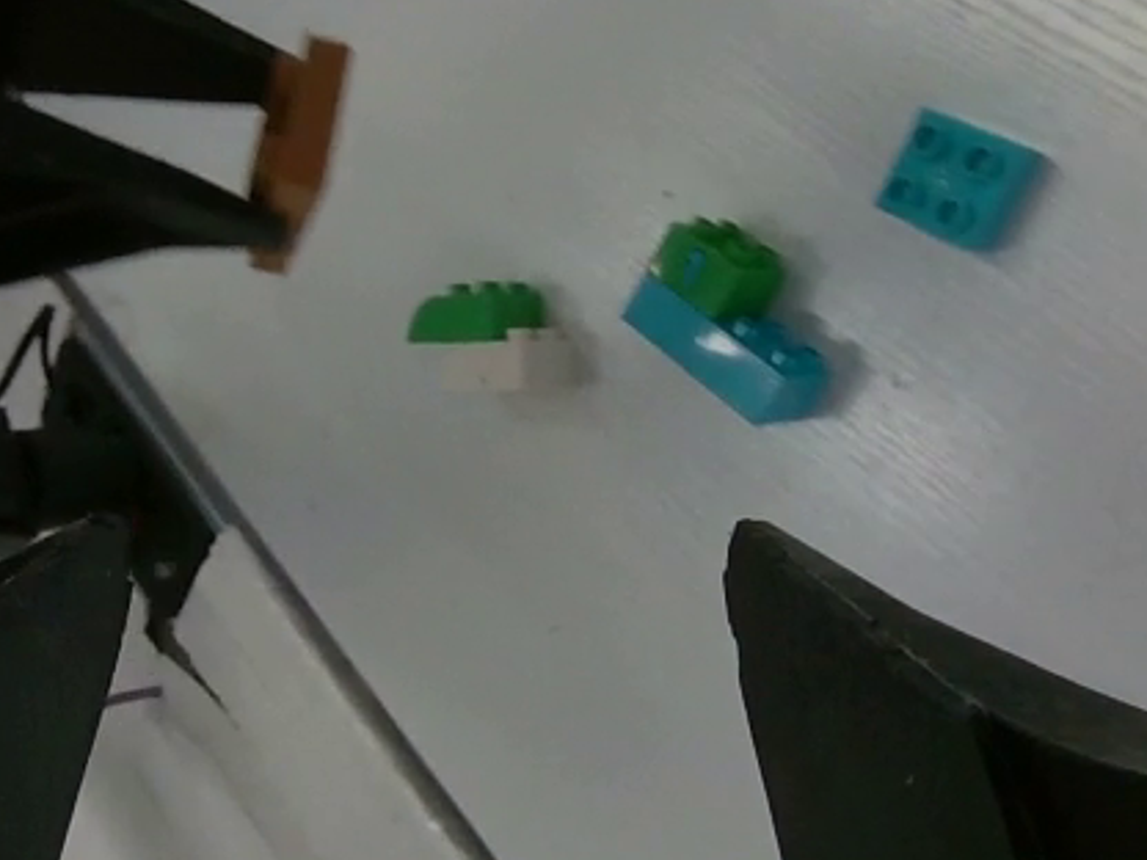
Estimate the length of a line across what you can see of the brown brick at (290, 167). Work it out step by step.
True span ≈ 5.2 cm
Edges: (270, 272), (317, 37)
Apparent span = √((317 − 270)² + (272 − 37)²) = 240 px
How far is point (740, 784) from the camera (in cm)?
38.7
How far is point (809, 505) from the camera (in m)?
0.362
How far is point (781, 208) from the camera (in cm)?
36.3
